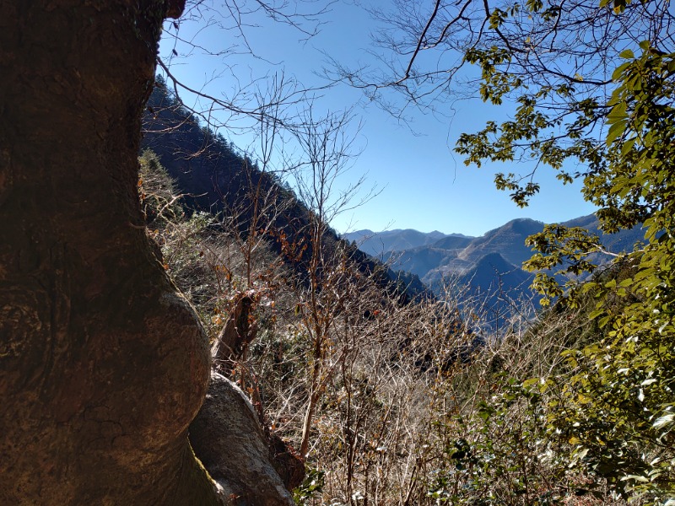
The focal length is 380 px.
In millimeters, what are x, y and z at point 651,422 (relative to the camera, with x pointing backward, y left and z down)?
(-2059, -1703, 921)

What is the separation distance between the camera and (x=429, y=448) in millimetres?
3549

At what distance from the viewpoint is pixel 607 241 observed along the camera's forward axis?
5.32 metres

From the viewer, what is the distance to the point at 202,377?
55.9 inches

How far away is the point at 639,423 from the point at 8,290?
2954 millimetres

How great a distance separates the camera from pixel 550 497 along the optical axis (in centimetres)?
281

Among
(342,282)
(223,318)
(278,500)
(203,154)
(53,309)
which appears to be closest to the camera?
(53,309)

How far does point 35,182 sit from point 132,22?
65 cm

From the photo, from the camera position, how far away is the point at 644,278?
6.56ft

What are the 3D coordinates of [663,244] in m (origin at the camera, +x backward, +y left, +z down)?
(-1.76, -1.51, -0.04)

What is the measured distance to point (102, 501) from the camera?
1277 mm

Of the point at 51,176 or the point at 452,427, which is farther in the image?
the point at 452,427

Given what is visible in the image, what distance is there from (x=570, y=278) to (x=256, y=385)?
11.5ft

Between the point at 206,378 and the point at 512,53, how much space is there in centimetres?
359

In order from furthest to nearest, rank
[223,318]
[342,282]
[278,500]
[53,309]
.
[342,282], [223,318], [278,500], [53,309]

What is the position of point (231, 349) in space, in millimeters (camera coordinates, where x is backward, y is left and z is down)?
(-3885, 1083, 988)

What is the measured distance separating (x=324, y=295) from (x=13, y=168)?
3142mm

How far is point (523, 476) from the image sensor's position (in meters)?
2.98

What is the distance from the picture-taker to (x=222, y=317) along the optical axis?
4.57 meters

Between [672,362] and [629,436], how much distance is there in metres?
0.46

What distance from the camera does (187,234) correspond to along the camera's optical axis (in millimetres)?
5258

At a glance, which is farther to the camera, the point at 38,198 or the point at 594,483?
the point at 594,483

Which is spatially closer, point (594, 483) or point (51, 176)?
point (51, 176)
